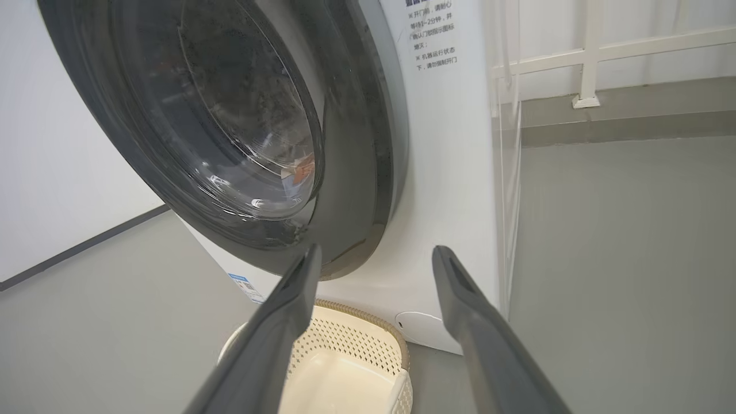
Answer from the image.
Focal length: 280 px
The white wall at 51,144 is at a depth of 41.5 inches.
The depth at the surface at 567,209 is 25.0 inches.
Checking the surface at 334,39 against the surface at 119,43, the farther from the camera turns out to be the surface at 119,43.
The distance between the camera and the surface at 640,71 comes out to 31.1 inches.
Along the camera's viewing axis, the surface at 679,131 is 27.0 inches out.
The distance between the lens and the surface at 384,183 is 9.1 inches.
